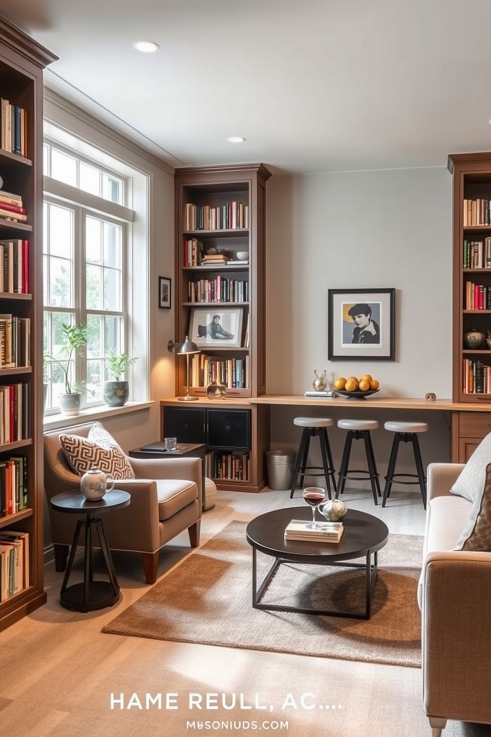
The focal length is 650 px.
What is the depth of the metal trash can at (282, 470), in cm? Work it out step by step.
Opposite edges: (280, 450), (280, 491)
Actual span ≈ 35.8 cm
Span in pixels = 491 - 450 = 41 px
Distance = focal length * actual span / span in pixels = 650 * 35.8 / 41 = 567.6 cm
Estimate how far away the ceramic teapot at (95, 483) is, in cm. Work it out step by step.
Opposite edges: (79, 484), (114, 484)
Actual span ≈ 16.9 cm
Span in pixels = 114 - 79 = 35 px
Distance = focal length * actual span / span in pixels = 650 * 16.9 / 35 = 313.9 cm
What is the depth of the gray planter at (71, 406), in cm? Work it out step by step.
Opposite edges: (70, 393), (70, 416)
Actual span ≈ 14.7 cm
Span in pixels = 416 - 393 = 23 px
Distance = focal length * actual span / span in pixels = 650 * 14.7 / 23 = 415.4 cm
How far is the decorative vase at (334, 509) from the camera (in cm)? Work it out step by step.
Opposite edges: (317, 510), (347, 510)
Actual span ≈ 14.8 cm
Span in pixels = 347 - 317 = 30 px
Distance = focal length * actual span / span in pixels = 650 * 14.8 / 30 = 320.7 cm
